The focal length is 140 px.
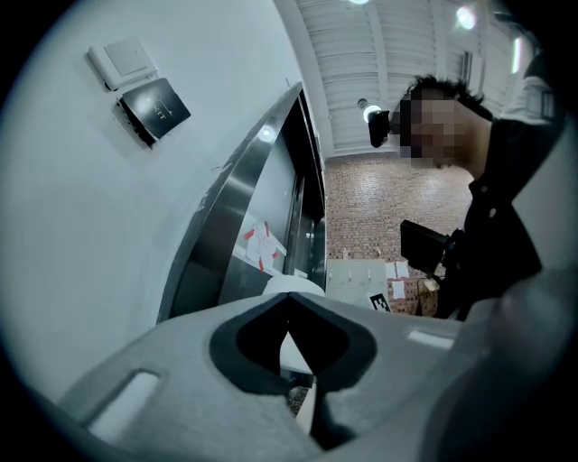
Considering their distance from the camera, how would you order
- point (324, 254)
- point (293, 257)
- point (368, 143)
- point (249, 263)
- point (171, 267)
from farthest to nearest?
point (368, 143), point (324, 254), point (293, 257), point (249, 263), point (171, 267)

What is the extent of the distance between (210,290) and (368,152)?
535.8 cm

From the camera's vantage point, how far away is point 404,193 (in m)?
2.74

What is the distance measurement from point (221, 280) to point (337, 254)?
8.521ft

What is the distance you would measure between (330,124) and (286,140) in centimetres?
335.9

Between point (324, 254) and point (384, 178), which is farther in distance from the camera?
point (384, 178)

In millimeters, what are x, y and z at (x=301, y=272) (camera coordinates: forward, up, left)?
(1608, -529, -141)

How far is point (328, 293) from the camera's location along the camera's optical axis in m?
1.87

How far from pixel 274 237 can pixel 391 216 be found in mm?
2873

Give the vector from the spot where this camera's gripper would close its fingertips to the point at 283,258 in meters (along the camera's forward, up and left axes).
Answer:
(0.938, -0.174, 0.058)

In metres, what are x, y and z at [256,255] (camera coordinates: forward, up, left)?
(0.705, -0.140, 0.173)

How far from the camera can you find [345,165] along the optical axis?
3.83 m

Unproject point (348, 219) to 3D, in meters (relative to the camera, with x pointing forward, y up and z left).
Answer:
(2.863, 0.217, -1.290)

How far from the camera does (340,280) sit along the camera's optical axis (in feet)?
6.29

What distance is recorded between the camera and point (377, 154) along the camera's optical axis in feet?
12.26

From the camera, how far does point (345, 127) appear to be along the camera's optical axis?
3.55 m

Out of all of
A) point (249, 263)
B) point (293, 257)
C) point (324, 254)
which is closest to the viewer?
point (249, 263)

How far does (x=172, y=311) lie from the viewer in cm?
11.3

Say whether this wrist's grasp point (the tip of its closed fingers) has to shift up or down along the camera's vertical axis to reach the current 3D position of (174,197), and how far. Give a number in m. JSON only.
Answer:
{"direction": "up", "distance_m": 0.102}

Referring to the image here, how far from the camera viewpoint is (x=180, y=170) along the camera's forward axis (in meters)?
0.17

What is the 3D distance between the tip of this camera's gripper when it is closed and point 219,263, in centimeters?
14.3

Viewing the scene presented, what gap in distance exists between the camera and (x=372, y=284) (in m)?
1.72

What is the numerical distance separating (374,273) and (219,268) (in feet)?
7.19

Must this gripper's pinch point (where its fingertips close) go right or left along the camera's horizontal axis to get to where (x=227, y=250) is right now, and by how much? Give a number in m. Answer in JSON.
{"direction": "left", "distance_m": 0.110}

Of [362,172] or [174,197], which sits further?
[362,172]

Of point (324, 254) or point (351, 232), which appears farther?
point (351, 232)

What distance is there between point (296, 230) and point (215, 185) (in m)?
0.98
